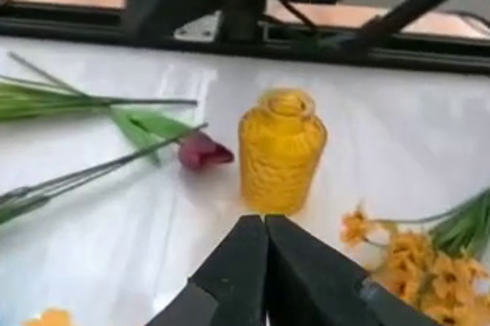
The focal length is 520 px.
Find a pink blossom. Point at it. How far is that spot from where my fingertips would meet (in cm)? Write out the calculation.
Where the fingertips would meet: at (261, 248), depth ≈ 11.0 cm
Pink blossom: at (203, 152), depth ≈ 47.0 cm
Ahead = object depth − fingertip depth = 47.0 − 11.0 = 36.0 cm
Right of the fingertips ≈ -1.9 cm
Down from the fingertips ≈ -2.5 cm
Distance = √(ahead² + right² + down²) = √(36.0² + (-1.9)² + (-2.5)²) = 36.1 cm
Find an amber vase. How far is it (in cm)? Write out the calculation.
Location: (281, 124)
Edges: (240, 151), (322, 151)
Size in the image = 322 − 240 = 82 px
Actual size ≈ 6.7 cm
Distance from the camera = focal length × actual size / size in the image = 520 × 6.7 / 82 = 42.5 cm
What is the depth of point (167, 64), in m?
0.634
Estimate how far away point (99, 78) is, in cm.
60.5
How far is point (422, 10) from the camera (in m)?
0.597
